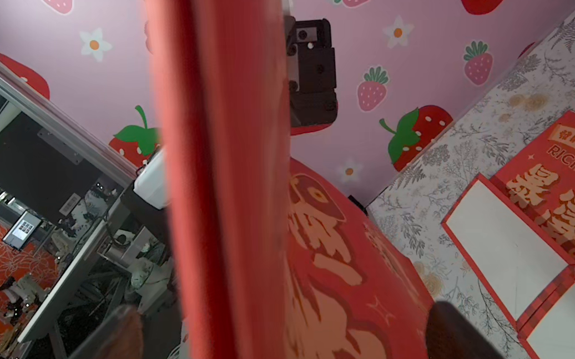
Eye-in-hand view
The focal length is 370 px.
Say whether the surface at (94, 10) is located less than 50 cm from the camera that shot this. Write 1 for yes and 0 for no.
0
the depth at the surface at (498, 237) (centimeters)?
56.9
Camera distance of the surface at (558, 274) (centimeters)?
47.6
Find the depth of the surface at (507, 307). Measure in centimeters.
52.2
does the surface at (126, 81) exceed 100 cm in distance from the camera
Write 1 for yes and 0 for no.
0
